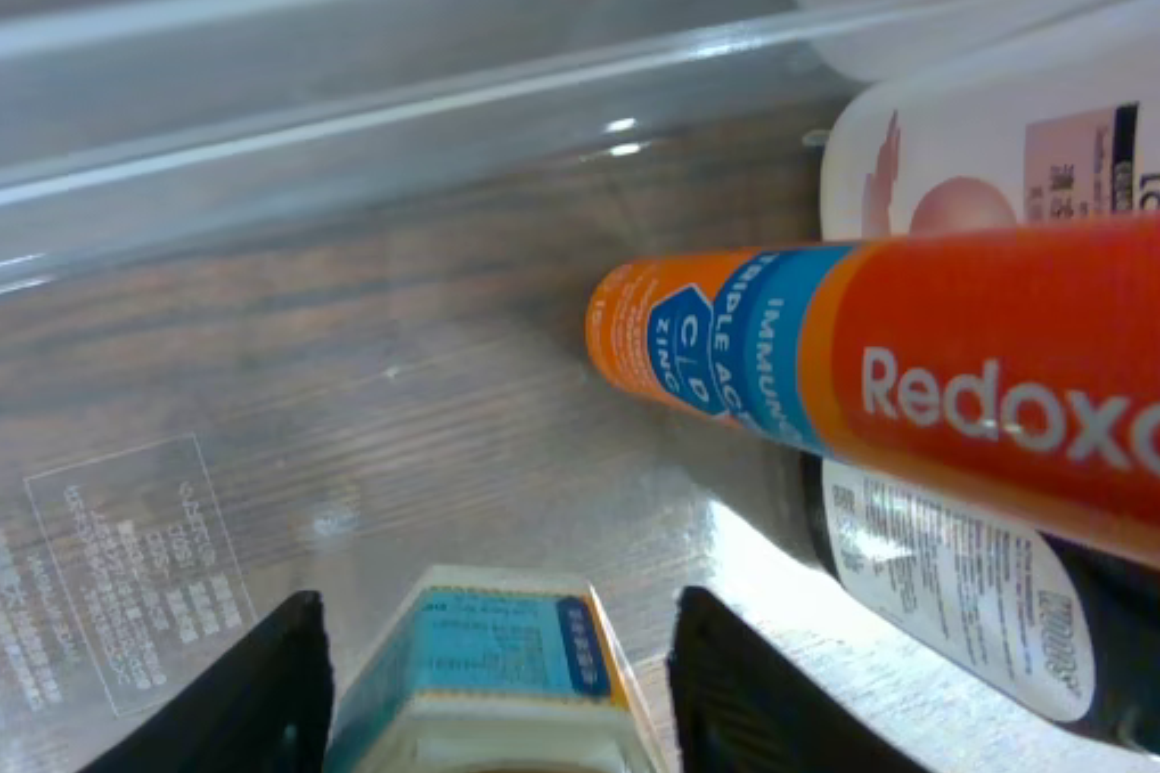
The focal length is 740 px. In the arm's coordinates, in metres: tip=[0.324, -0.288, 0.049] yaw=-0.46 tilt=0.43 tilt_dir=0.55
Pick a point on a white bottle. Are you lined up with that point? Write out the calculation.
White bottle: pixel (1031, 149)
Spot straight below the gripper: (501, 629)
Error right in the image: about 0.087 m
Error up in the image: about 0.068 m
Image right, in the arm's axes = (cos(yaw), sin(yaw)) = (cos(-0.46), sin(-0.46)) = (0.896, -0.444)
Image up, in the arm's axes = (-sin(yaw), cos(yaw)) = (0.444, 0.896)
Move = error right * image right + error up * image up = 0.087 * (0.896, -0.444) + 0.068 * (0.444, 0.896) = (0.108, 0.022) m
New position = tip + move = (0.324, -0.288) + (0.108, 0.022) = (0.432, -0.266) m
Distance to move = sqrt(0.108^2 + 0.022^2) = 0.110 m
Lined up (within 0.02 m)? 0.110 >= 0.02, so no
